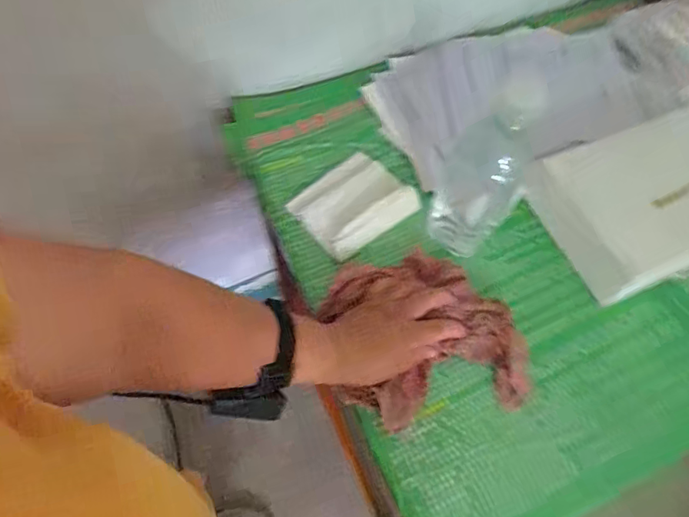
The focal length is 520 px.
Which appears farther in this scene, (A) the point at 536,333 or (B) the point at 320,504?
(B) the point at 320,504

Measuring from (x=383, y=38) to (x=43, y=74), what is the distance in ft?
1.421

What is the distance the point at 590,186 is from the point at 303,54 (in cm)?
41.2

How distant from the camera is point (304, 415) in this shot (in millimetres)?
1258

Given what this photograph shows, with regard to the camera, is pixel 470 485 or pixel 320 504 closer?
pixel 470 485

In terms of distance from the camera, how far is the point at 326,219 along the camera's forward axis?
2.101 feet

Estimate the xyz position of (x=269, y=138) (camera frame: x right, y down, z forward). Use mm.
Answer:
(-103, -166, 716)

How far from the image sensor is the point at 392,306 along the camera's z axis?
1.793ft

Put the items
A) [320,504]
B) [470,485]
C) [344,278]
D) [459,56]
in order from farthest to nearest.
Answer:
[320,504]
[459,56]
[344,278]
[470,485]

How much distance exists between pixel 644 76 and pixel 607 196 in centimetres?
23.9

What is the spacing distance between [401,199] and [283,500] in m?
0.905

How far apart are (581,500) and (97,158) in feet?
2.341

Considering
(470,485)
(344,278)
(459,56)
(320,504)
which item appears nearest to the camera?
(470,485)

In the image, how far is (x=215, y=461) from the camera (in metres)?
1.248

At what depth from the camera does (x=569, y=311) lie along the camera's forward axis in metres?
0.604

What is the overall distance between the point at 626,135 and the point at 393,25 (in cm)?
33.7

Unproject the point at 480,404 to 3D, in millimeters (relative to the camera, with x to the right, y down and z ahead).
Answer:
(144, 155, 551)

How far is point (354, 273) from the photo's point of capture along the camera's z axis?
59.1 centimetres

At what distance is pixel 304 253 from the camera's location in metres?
0.629

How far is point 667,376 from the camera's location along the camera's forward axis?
22.85 inches

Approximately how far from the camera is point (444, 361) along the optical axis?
0.561m

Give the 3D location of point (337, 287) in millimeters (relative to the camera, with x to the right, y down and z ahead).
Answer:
(-7, 32, 583)
